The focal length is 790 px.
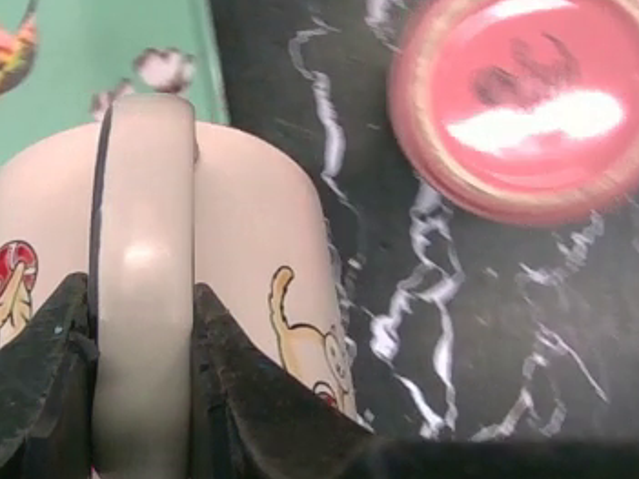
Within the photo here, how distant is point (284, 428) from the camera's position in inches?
3.22

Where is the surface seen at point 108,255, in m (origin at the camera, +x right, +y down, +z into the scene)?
(-0.033, 0.003, 0.121)

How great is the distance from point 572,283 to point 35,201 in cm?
27.7

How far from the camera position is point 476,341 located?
1.282 feet

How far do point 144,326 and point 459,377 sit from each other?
0.967ft

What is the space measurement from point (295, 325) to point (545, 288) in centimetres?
23.0

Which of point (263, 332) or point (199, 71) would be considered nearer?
point (263, 332)

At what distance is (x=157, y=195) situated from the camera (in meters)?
0.128

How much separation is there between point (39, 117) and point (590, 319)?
279mm

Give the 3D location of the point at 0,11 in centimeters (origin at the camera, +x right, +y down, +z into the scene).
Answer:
(-16.2, -11.7, 37.7)

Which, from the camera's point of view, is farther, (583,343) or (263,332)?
(583,343)

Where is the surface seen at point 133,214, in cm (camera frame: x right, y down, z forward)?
(-3.0, -0.4, 12.5)

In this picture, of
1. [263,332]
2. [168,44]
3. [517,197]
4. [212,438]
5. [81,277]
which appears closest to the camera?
[212,438]

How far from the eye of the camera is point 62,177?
0.168 m

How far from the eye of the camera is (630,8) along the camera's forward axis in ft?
0.829

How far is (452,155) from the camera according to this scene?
0.263 metres

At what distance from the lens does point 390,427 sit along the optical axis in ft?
1.315

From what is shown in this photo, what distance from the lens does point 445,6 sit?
0.839ft

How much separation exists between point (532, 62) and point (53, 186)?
159 millimetres

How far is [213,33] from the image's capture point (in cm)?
37.6

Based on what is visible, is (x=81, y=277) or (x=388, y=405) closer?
(x=81, y=277)

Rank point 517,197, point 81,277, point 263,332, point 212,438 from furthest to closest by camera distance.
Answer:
point 517,197, point 263,332, point 81,277, point 212,438

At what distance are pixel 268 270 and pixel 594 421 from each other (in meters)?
0.261
